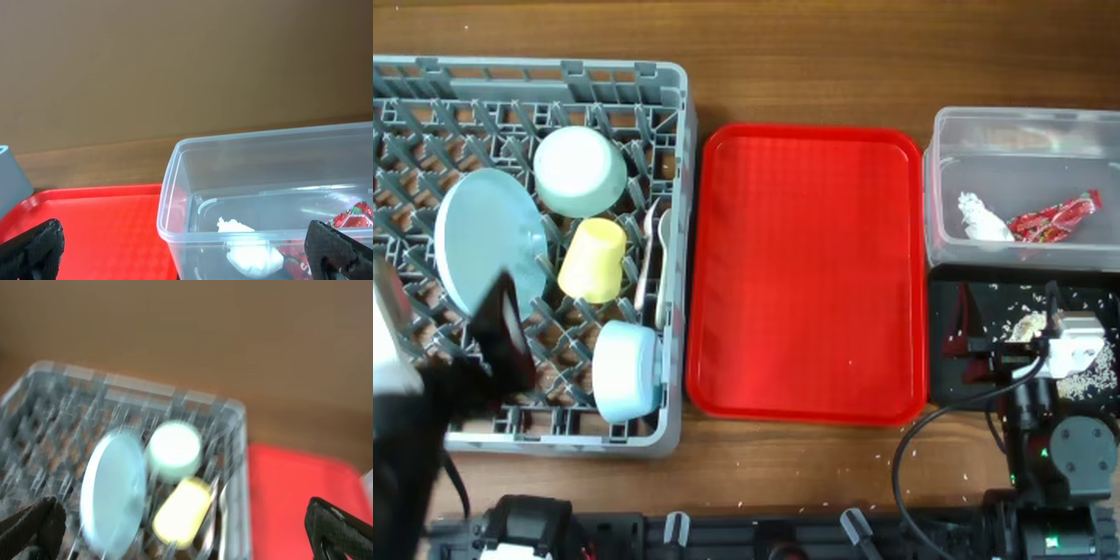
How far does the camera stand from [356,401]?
0.770m

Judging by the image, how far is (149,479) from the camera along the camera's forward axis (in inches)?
20.00

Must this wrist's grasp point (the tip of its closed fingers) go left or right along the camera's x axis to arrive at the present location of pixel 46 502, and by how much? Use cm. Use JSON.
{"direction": "left", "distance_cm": 4.6}

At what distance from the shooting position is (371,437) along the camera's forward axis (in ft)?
2.372

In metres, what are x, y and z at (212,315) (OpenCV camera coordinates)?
(0.064, -0.256, 0.618)

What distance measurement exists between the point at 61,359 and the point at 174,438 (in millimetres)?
493

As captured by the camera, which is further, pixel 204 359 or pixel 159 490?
pixel 204 359

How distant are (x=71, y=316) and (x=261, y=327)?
49.4 cm

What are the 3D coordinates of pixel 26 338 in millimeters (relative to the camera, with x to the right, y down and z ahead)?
(-462, -235, 723)

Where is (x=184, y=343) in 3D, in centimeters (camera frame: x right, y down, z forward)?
(-0.5, -20.6, 68.6)

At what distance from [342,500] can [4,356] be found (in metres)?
0.974

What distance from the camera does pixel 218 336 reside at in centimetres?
65.9

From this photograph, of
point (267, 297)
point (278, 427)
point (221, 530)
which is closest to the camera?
point (221, 530)

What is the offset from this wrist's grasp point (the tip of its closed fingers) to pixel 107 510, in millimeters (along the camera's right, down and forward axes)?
(-107, 91, 251)

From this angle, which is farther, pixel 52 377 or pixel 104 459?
pixel 52 377

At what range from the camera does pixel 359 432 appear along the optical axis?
0.728 metres

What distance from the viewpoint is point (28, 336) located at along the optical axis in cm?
71.8

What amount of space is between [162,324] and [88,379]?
0.235 meters

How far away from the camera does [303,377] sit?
0.725 meters

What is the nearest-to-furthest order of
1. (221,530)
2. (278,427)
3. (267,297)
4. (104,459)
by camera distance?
(104,459) < (221,530) < (267,297) < (278,427)

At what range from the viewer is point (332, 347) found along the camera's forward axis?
649 mm

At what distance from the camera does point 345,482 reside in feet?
1.959

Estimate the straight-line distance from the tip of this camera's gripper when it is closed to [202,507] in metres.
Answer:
0.315

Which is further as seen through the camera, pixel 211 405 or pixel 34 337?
pixel 34 337

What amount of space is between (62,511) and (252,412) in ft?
2.208

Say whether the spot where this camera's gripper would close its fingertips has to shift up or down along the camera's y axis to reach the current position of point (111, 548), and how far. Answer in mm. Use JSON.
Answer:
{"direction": "down", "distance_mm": 139}

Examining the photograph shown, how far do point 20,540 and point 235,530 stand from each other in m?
0.401
